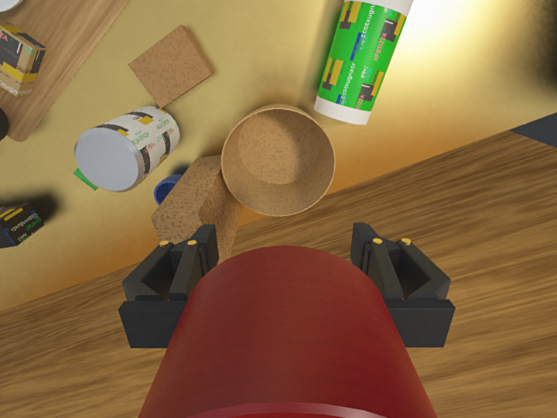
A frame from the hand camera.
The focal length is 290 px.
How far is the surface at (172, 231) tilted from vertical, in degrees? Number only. 90
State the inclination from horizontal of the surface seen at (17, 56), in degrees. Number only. 0
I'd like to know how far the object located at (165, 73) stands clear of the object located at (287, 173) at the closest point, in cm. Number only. 6.0
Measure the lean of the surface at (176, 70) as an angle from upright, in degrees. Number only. 90
